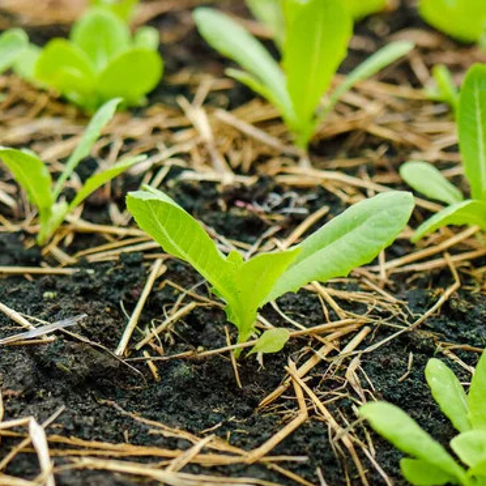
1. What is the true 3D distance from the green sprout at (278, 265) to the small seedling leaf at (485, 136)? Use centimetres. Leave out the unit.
14
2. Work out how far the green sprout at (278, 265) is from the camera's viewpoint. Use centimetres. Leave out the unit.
39
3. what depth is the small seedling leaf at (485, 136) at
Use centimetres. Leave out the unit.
48
